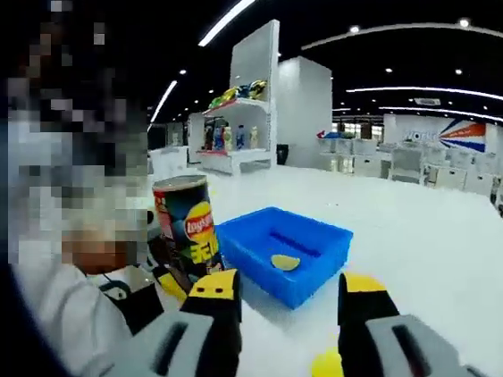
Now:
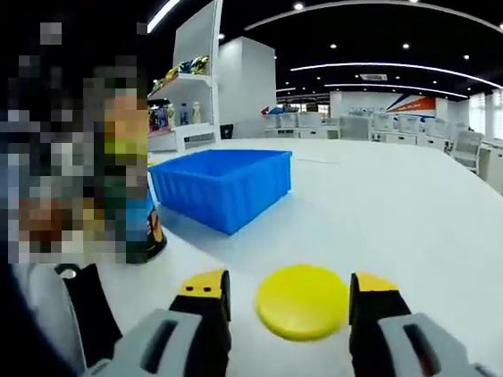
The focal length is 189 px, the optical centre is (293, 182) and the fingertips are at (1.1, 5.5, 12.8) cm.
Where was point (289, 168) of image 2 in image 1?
[348, 247]
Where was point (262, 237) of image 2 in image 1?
[318, 314]
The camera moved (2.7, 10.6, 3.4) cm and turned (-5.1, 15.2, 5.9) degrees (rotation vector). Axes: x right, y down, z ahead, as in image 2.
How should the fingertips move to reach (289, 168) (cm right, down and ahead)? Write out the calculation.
Same point in image 1: (348, 247)
Lens distortion: too large to triangulate
Depth by eye ≈ 30.9 cm
Right of the camera = (x − centre x) × depth ÷ focal length = (289 − 293) × 30.9 ÷ 189 = -0.7 cm
Down from the camera = (y − centre y) × depth ÷ focal length = (168 − 182) × 30.9 ÷ 189 = -2.3 cm
Offset = (right, down, depth) − fingertips = (-0.7, -2.3, 30.9) − (1.1, 5.5, 12.8) = (-1.8, -7.8, 18.1) cm
Between the fingers? no
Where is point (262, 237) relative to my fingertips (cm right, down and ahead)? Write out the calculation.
Same point in image 1: (318, 314)
Lens distortion: too large to triangulate
Depth by eye ≈ 20.9 cm
Right of the camera ≈ -3.6 cm
Down from the camera ≈ 6.3 cm
Offset = (right, down, depth) − fingertips = (-3.6, 6.3, 20.9) − (1.1, 5.5, 12.8) = (-4.7, 0.8, 8.1) cm
Between the fingers? no
